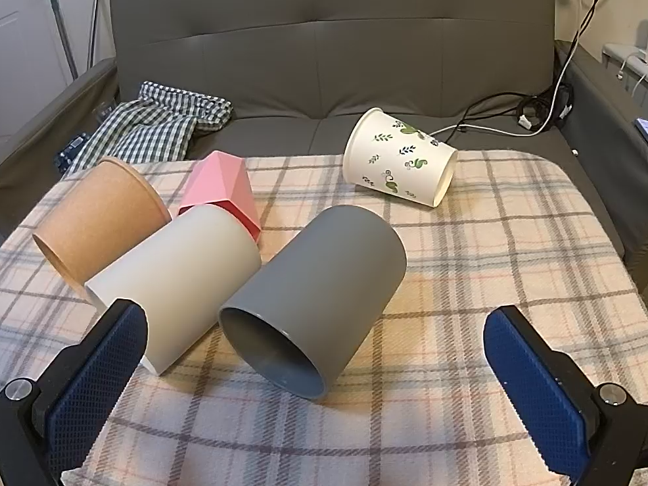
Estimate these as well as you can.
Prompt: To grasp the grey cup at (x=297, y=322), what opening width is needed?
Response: Around 63 millimetres, I'd say.

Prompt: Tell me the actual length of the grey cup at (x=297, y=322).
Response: About 117 millimetres, I think.

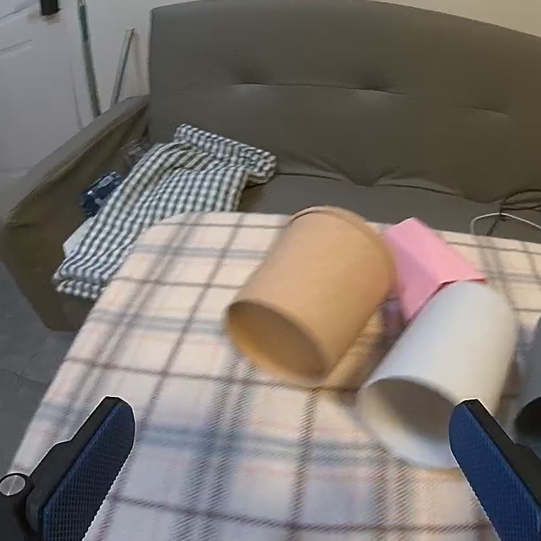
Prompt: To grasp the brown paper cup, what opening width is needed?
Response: Around 70 millimetres, I'd say.

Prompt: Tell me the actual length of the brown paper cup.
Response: About 115 millimetres, I think.

